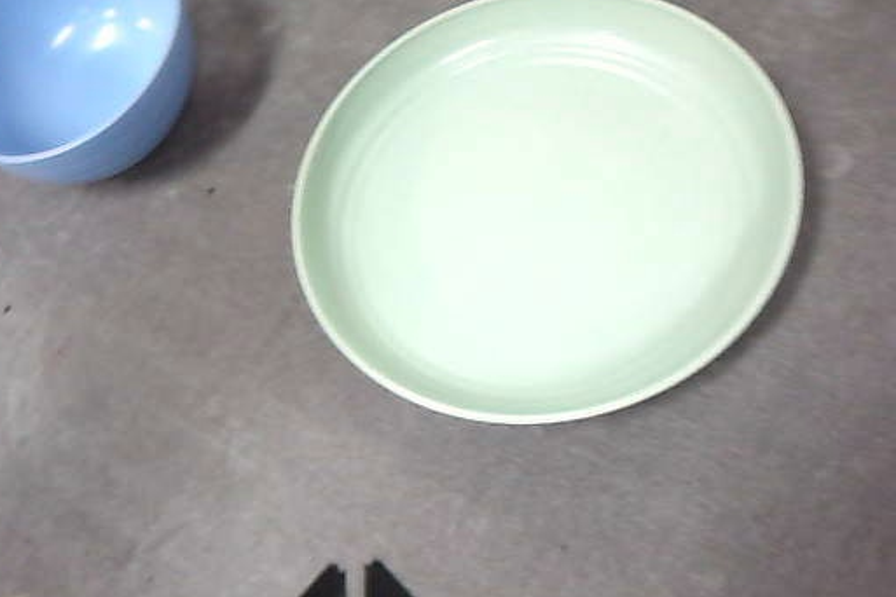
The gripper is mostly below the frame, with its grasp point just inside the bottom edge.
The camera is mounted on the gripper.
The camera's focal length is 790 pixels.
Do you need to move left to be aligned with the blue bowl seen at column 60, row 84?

yes

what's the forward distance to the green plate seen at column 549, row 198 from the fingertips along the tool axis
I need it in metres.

Still 0.246 m.

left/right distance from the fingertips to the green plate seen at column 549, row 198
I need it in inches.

It's 3.4 in to the right.

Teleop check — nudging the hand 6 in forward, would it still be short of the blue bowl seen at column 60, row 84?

yes

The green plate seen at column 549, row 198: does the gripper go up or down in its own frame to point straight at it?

Move up.

